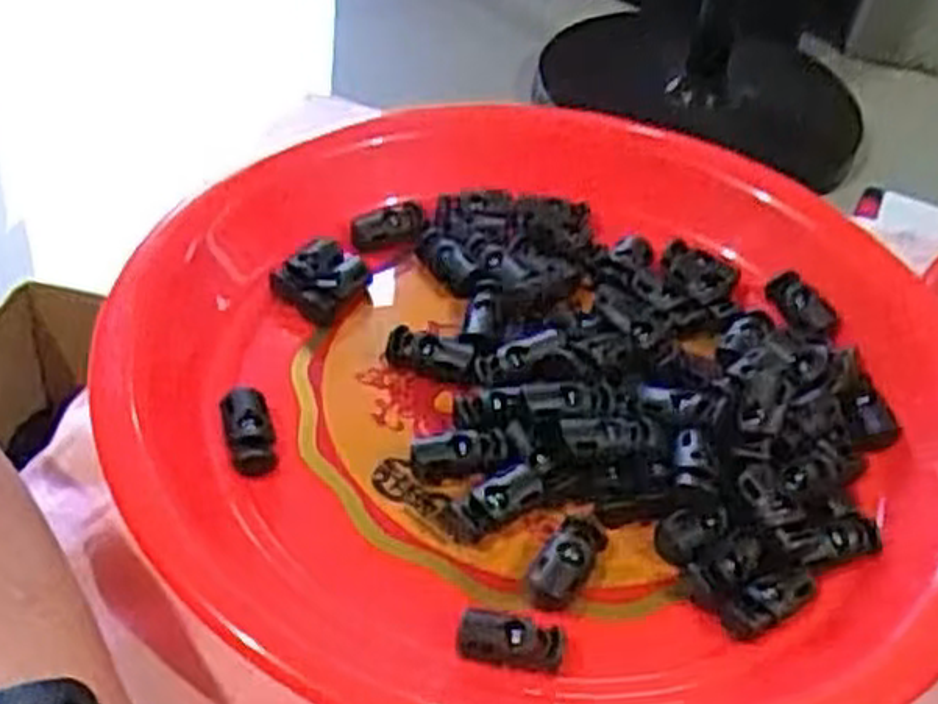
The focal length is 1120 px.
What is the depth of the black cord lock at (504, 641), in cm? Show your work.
Edges: (456, 632), (564, 649)
Real size ≈ 2.8 cm
Apparent size = √((564 - 456)² + (649 - 632)²) = 109 px
Distance from the camera = focal length · real size / apparent size = 1120 · 2.8 / 109 = 28.8 cm
